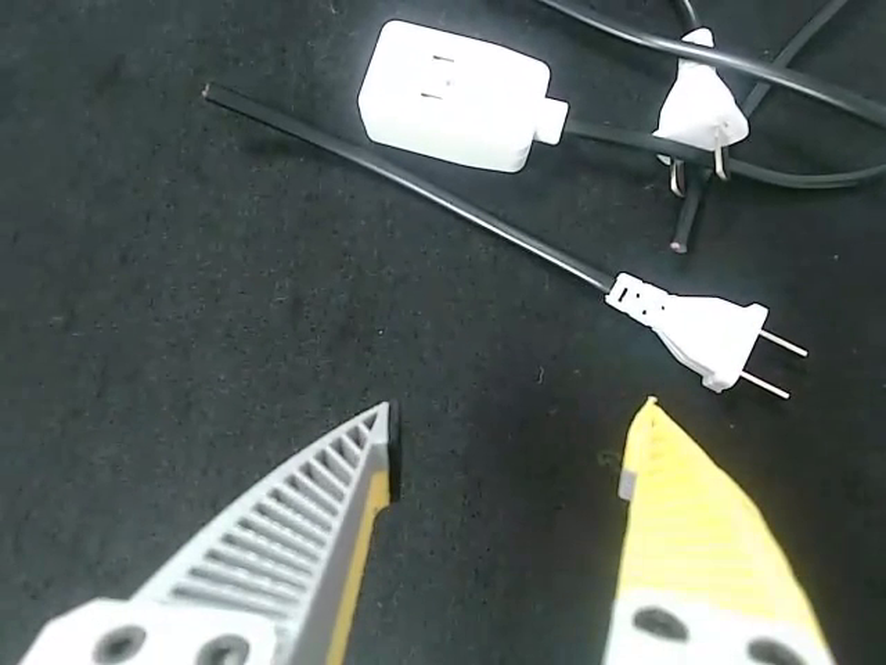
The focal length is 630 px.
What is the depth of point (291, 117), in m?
0.194
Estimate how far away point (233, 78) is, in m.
0.197
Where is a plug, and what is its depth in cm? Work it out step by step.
Location: (450, 97)
Opposite edges: (365, 76), (564, 125)
Size in pixels = √((564 - 365)² + (125 - 76)²) = 205 px
Actual size ≈ 5.7 cm
Distance = focal length × actual size / size in pixels = 630 × 5.7 / 205 = 17.5 cm
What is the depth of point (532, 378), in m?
0.176
